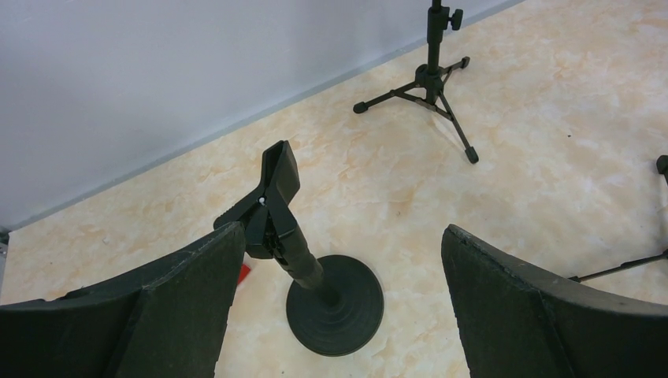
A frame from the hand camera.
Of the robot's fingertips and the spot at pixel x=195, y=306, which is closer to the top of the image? the robot's fingertips
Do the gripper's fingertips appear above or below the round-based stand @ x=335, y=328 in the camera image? above
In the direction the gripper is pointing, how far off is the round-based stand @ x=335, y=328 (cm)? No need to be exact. approx. 4 centimeters
